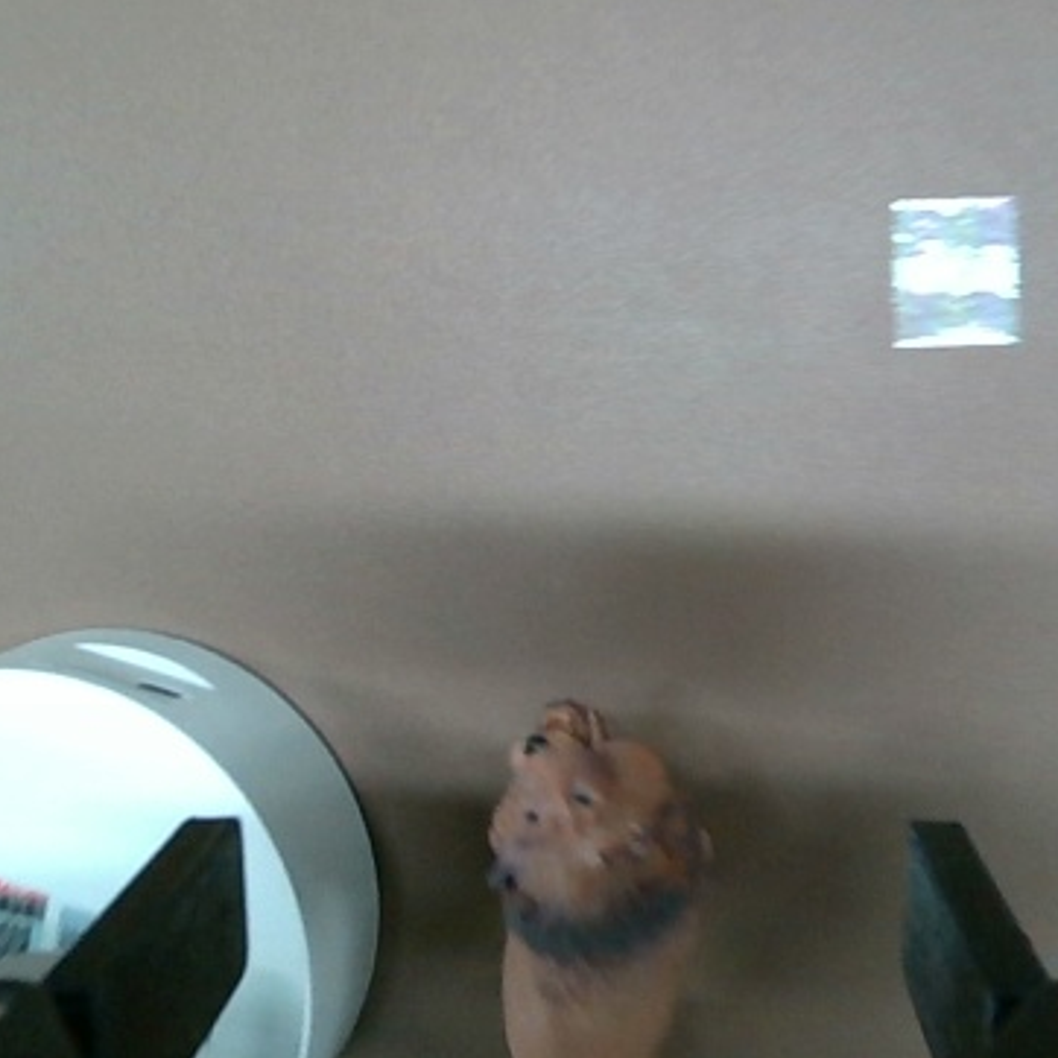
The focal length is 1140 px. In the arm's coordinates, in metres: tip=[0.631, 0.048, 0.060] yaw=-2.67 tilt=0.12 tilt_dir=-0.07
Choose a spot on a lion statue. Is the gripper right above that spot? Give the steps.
Lion statue: pixel (588, 904)
Where the gripper would land: (581, 839)
Error right in the image ≈ 0.001 m
Error up in the image ≈ -0.009 m
Image right, in the arm's axes = (cos(yaw), sin(yaw)) = (cos(-2.67), sin(-2.67)) = (-0.891, -0.454)
Image up, in the arm's axes = (-sin(yaw), cos(yaw)) = (0.454, -0.891)
Move = error right × image right + error up × image up = 0.001 × (-0.891, -0.454) + (-0.009) × (0.454, -0.891) = (-0.005, 0.008) m
Goal = tip + move = (0.631, 0.048) + (-0.005, 0.008) = (0.626, 0.056) m
Length of the move = √((-0.005)² + 0.008²) = 0.009 m
Lined up (within 0.02 m)? 0.009 < 0.02, so yes
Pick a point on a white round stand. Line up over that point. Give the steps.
White round stand: pixel (86, 843)
Where the gripper would land: (581, 839)
Error right in the image ≈ -0.099 m
Error up in the image ≈ -0.017 m
Image right, in the arm's axes = (cos(yaw), sin(yaw)) = (cos(-2.67), sin(-2.67)) = (-0.891, -0.454)
Image up, in the arm's axes = (-sin(yaw), cos(yaw)) = (0.454, -0.891)
Move = error right × image right + error up × image up = -0.099 × (-0.891, -0.454) + (-0.017) × (0.454, -0.891) = (0.080, 0.060) m
Goal = tip + move = (0.631, 0.048) + (0.080, 0.060) = (0.711, 0.108) m
Length of the move = √(0.080² + 0.060²) = 0.100 m
Lined up before the move (within 0.02 m)? 0.100 ≥ 0.02, so no
